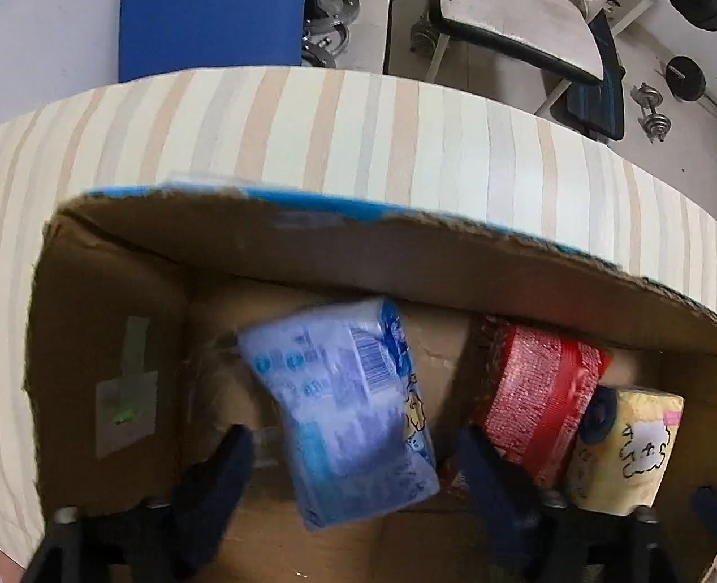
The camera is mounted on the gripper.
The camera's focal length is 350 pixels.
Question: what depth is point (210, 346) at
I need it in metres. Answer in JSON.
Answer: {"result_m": 0.165}

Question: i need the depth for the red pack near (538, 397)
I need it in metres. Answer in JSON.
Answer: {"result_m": 0.146}

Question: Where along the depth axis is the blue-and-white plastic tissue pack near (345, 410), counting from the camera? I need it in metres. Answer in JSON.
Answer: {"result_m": 0.129}

